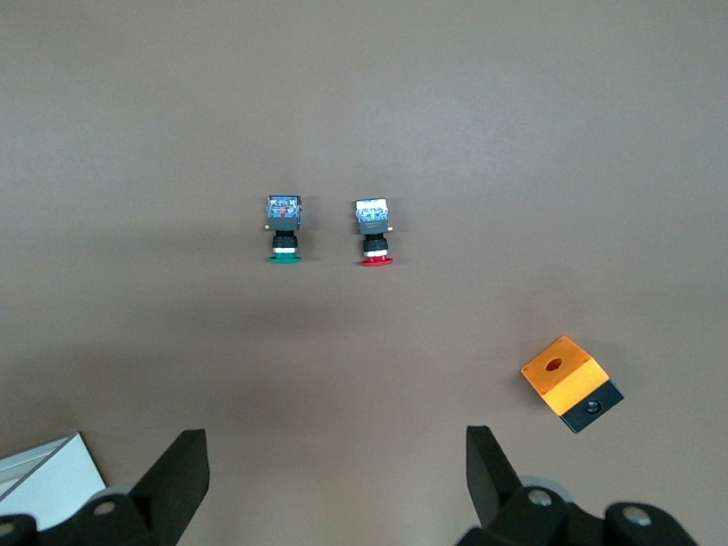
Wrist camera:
closer one (point [607, 528], point [85, 173]) ... point [607, 528]
distance camera to point [349, 251] (millimetres) ... 538
point [85, 173] ↔ point [461, 164] distance (millimetres) ... 445
point [461, 164] distance from viewpoint (millimetres) ... 515
sensor-to-point [255, 437] distance (millimetres) ... 595
point [209, 443] depth (millimetres) ... 597
depth at point [168, 228] (millimetres) ... 532
